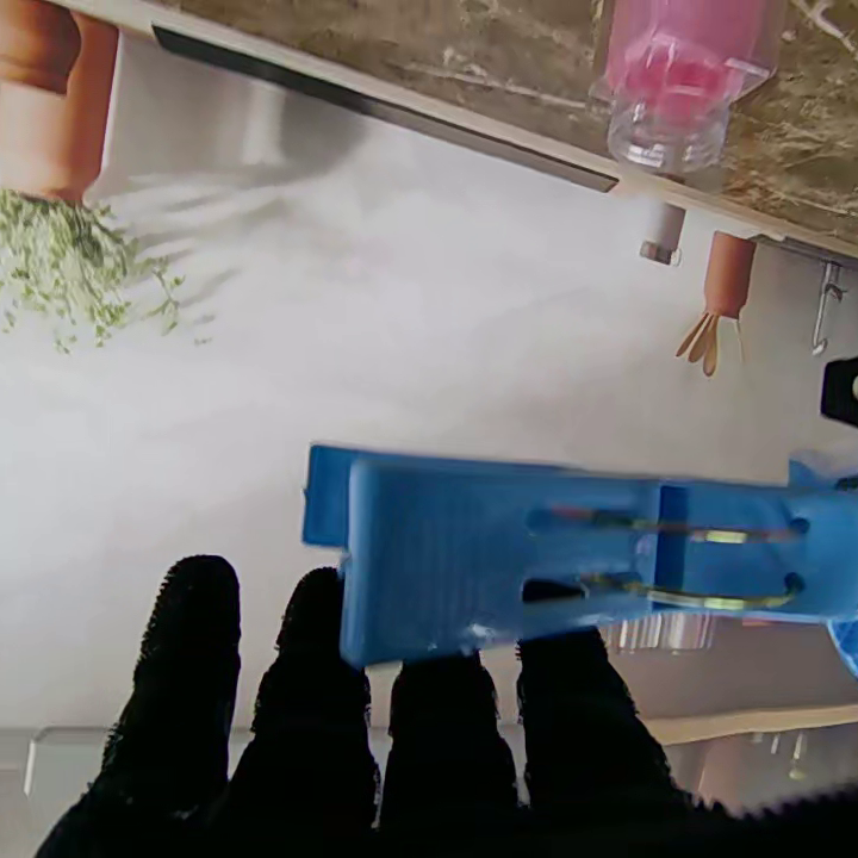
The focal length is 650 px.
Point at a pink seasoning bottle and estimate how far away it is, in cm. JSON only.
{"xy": [690, 45], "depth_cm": 25.4}
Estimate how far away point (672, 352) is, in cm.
79.6
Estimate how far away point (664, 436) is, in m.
0.800
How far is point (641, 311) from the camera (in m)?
0.777
